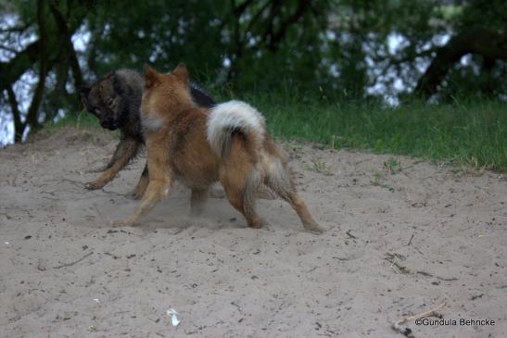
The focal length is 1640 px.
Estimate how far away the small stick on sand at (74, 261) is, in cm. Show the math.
Edge pixels: (55, 269), (94, 252)
Actual size ≈ 29.6 cm
Size in pixels = √((94 - 55)² + (269 - 252)²) = 43 px
Distance = focal length · actual size / size in pixels = 1640 · 29.6 / 43 = 1128.9 cm
